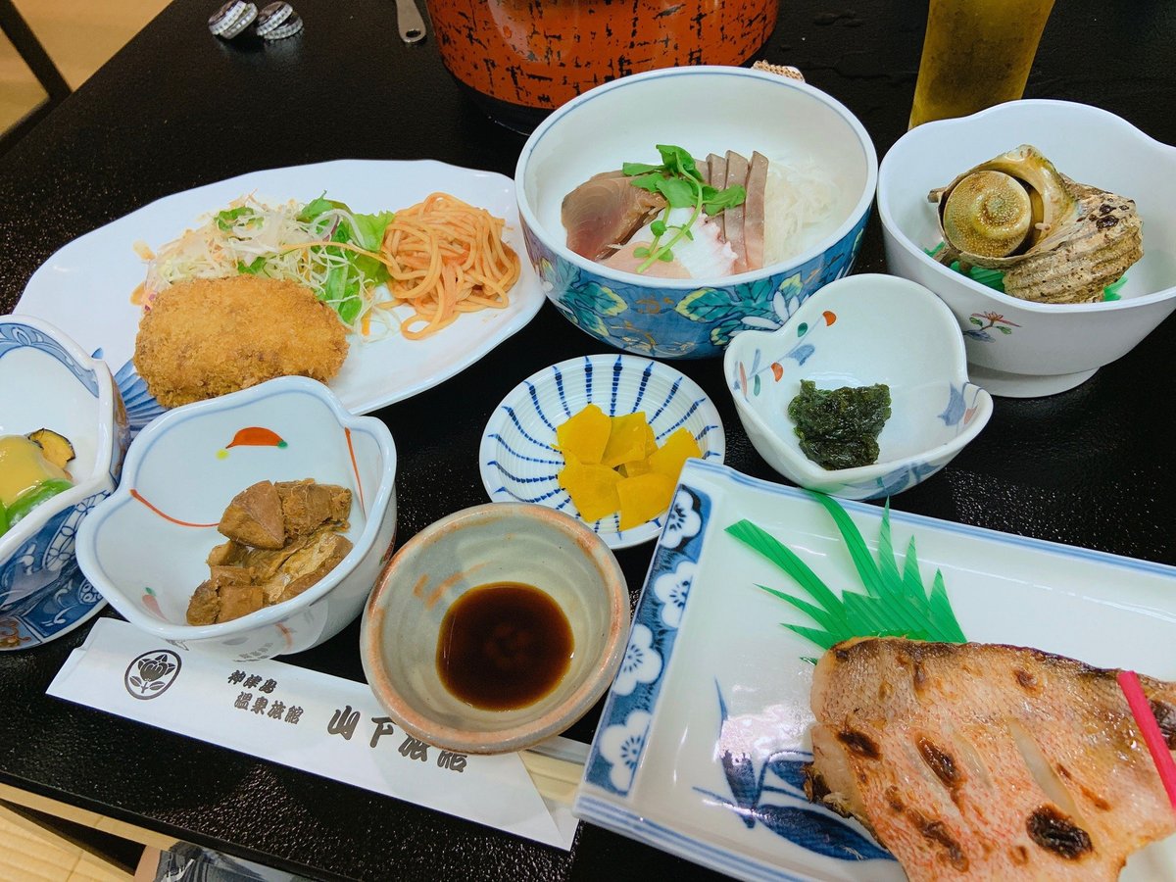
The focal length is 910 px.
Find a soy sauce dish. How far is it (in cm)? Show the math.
Pixel: (494, 627)
Edge pixels: (374, 693), (616, 563)
Apparent size = √((616 - 374)² + (693 - 563)²) = 275 px
Actual size ≈ 9.2 cm
Distance from the camera = focal length · actual size / apparent size = 910 · 9.2 / 275 = 30.4 cm
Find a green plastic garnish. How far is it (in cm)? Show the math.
Pixel: (877, 580)
Edge pixels: (727, 530), (962, 631)
Apparent size = √((962 - 727)² + (631 - 530)²) = 256 px
Actual size ≈ 8.4 cm
Distance from the camera = focal length · actual size / apparent size = 910 · 8.4 / 256 = 29.9 cm
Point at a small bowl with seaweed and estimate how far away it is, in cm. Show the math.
Pixel: (857, 389)
Edge pixels: (733, 396), (982, 389)
Apparent size = √((982 - 733)² + (396 - 389)²) = 249 px
Actual size ≈ 9.5 cm
Distance from the camera = focal length · actual size / apparent size = 910 · 9.5 / 249 = 34.7 cm
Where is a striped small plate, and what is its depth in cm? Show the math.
Pixel: (560, 399)
Edge pixels: (480, 460), (706, 394)
Apparent size = √((706 - 480)² + (460 - 394)²) = 235 px
Actual size ≈ 9.6 cm
Distance from the camera = focal length · actual size / apparent size = 910 · 9.6 / 235 = 37.2 cm
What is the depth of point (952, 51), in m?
0.412
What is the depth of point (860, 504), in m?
0.311
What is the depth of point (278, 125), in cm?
53.9
